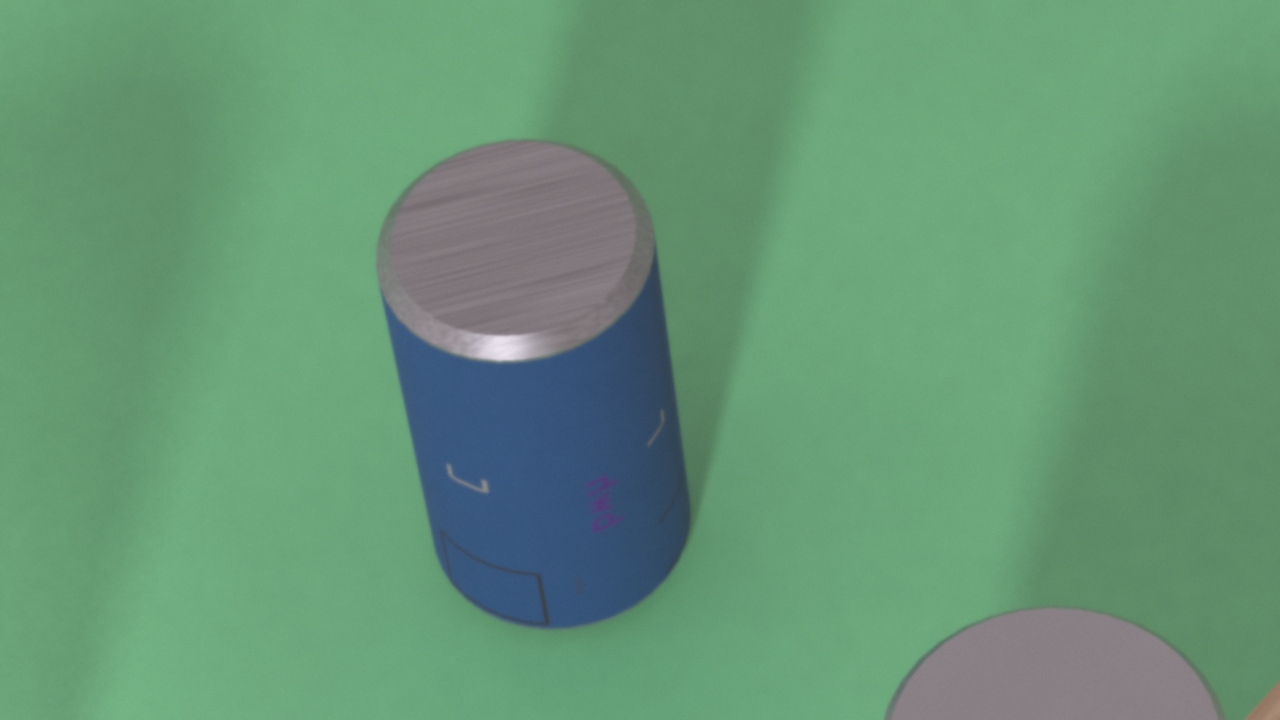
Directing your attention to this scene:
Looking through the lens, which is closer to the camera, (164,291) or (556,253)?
(556,253)

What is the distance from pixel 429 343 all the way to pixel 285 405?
5.80 inches

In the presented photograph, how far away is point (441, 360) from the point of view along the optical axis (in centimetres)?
110.8

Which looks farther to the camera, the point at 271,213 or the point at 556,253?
the point at 271,213

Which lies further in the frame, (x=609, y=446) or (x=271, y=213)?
(x=271, y=213)

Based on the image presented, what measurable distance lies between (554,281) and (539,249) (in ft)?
0.034

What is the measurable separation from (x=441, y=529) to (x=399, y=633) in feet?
0.114

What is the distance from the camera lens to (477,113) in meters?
1.298

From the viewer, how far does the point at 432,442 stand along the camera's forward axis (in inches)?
45.04

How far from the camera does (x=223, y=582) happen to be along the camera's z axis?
1.213 m

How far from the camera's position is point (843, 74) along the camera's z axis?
1.296 m

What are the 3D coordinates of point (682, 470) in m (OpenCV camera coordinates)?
(0.011, 0.028, 1.185)

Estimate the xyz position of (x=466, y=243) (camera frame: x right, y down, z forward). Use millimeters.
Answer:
(-41, -27, 1116)

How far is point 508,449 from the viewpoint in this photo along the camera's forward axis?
1128mm

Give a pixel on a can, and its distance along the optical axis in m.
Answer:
[537, 381], 1.107 m

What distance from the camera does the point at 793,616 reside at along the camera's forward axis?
1.192m

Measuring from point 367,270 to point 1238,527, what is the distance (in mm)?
244

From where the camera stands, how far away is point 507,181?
112.6 centimetres
